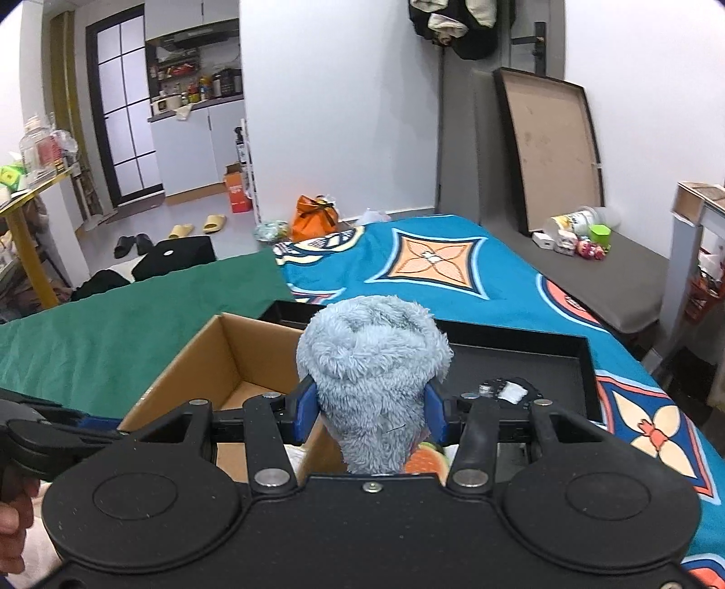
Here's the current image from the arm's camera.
Q: Compute the depth of the spot at pixel (373,172) in camera coordinates. (in m) No need to be exact.
A: ~1.5 metres
Q: Need depth of the spot at pixel (116,168) from the camera. (in m) No need to be exact.
A: ~2.2 metres
Q: How far from the camera would you say the spot at pixel (122,370) is? (in m) No need to be exact.
A: ~0.4 metres
Q: Determine the distance from the spot at pixel (122,370) to the spot at pixel (309,108). (in m) No need to be exact.
A: ~1.3 metres
Q: Kindly provide the distance between the spot at pixel (373,172) and the spot at pixel (581,187). (in m) No need to be exact.
A: ~1.0 metres
Q: Depth ordering question: the spot at pixel (581,187) in front of the spot at pixel (368,463) relative to the camera? (yes/no)
A: no
